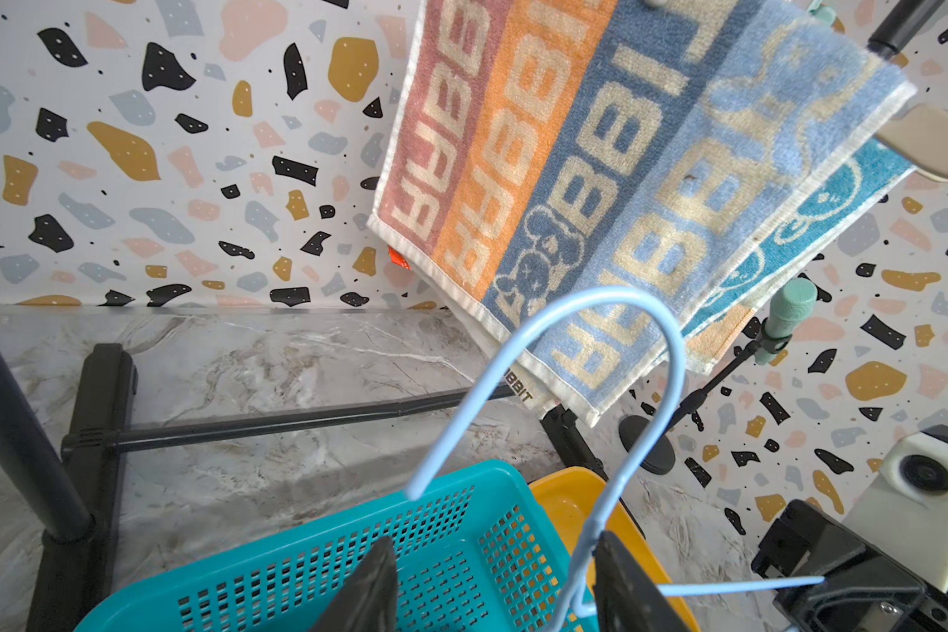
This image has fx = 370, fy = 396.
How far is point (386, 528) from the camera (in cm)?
34.7
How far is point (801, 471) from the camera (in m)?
0.628
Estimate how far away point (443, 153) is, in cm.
27.4
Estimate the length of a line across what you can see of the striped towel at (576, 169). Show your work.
Physical size: about 27.5 cm
Edges: (386, 157), (823, 186)
Size in the image = sqrt((823 - 386)^2 + (186 - 157)^2) = 438 px
